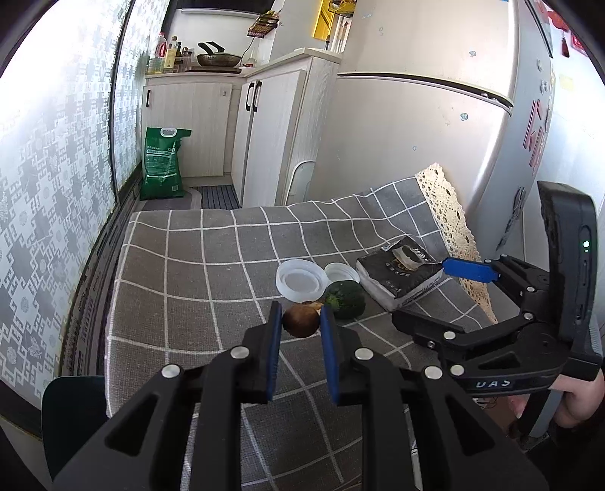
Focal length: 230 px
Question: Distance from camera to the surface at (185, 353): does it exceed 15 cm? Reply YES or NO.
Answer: NO

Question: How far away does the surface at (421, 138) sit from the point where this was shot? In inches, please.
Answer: 10.5 in

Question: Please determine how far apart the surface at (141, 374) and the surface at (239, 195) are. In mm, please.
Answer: 1075 mm

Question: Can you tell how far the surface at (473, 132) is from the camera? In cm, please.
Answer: 19.6 cm

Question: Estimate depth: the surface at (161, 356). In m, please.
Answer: 0.095 m

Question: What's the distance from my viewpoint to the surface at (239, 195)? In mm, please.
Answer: 1081 mm

